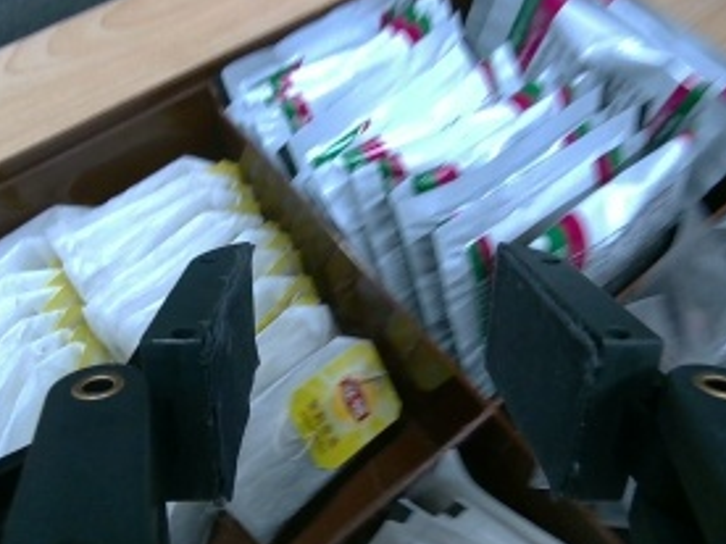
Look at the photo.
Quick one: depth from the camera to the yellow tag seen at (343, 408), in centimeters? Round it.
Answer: 16 centimeters
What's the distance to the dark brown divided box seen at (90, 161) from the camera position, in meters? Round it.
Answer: 0.17 meters
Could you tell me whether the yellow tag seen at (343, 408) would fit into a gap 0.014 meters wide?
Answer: No
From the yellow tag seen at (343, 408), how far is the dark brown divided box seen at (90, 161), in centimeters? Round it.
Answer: 10 centimeters
